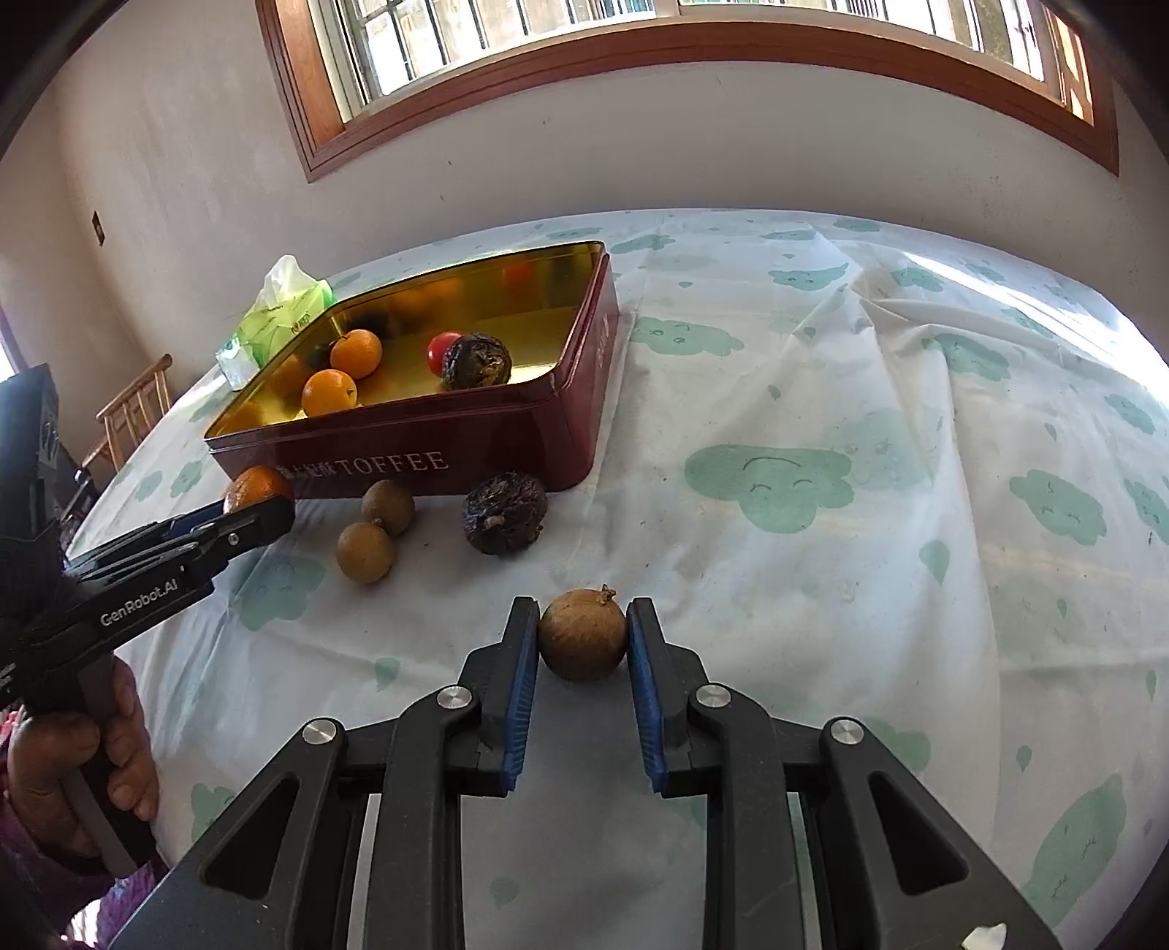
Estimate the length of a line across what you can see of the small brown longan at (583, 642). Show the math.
Physical span ~ 2.5 cm
Edge pixels: (577, 589), (589, 682)
Span in the image = sqrt((589 - 577)**2 + (682 - 589)**2) = 94 px
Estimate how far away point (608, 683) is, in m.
0.12
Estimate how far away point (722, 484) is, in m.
0.17
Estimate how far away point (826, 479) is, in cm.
15.7
